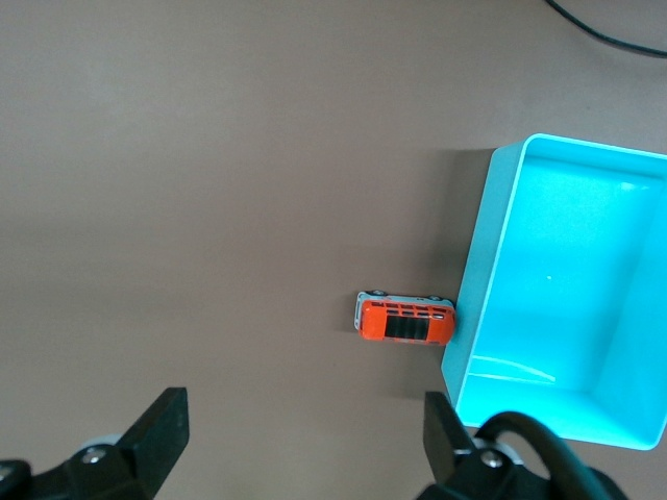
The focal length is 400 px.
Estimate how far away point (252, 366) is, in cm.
54.1
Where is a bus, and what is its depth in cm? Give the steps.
Pixel: (406, 319)
Edges: (354, 314), (455, 322)
Size in the image = sqrt((455 - 354)^2 + (322 - 314)^2) = 101 px
True size: about 12.0 cm
Distance from the camera = focal length * true size / size in the image = 400 * 12.0 / 101 = 47.5 cm
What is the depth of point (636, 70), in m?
0.464
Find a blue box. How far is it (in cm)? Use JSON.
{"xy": [564, 302], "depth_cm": 52.6}
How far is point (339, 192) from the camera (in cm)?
49.1
